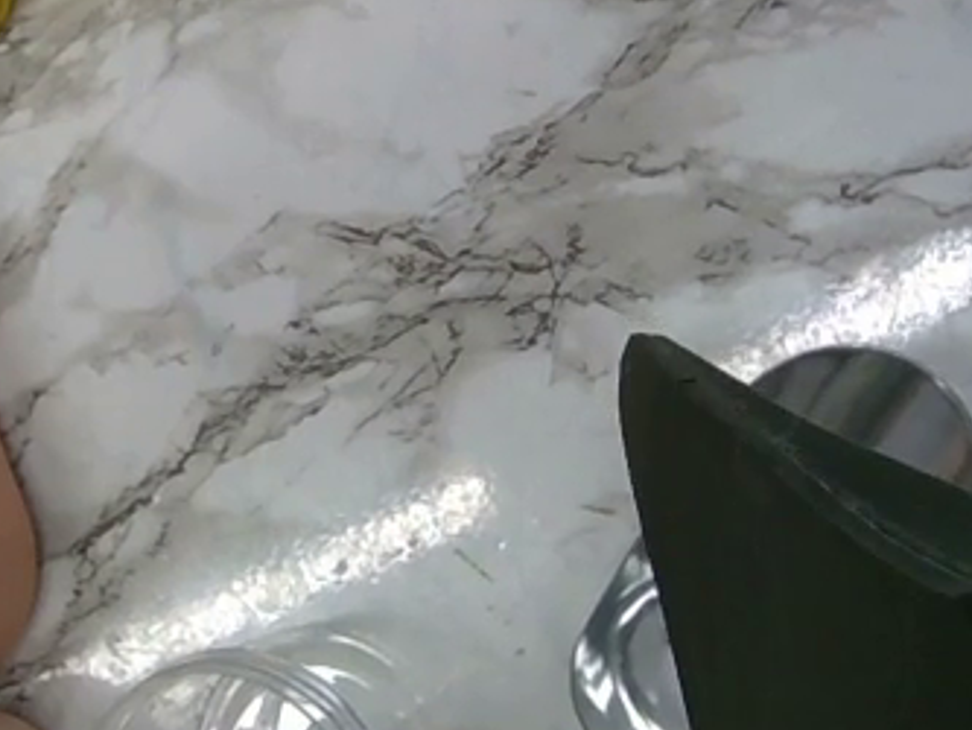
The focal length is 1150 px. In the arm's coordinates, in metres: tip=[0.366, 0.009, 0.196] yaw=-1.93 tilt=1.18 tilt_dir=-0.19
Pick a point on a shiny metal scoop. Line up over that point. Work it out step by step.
Shiny metal scoop: pixel (874, 398)
Where the gripper would land: (560, 451)
Error right in the image: about 0.075 m
Error up in the image: about 0.004 m
Image right, in the arm's axes = (cos(yaw), sin(yaw)) = (cos(-1.93), sin(-1.93)) = (-0.352, -0.936)
Image up, in the arm's axes = (-sin(yaw), cos(yaw)) = (0.936, -0.352)
Move = error right * image right + error up * image up = 0.075 * (-0.352, -0.936) + 0.004 * (0.936, -0.352) = (-0.023, -0.072) m
New position = tip + move = (0.366, 0.009) + (-0.023, -0.072) = (0.343, -0.063) m
Distance to move = sqrt((-0.023)^2 + (-0.072)^2) = 0.076 m
Lined up already (within 0.02 m)? 0.076 >= 0.02, so no
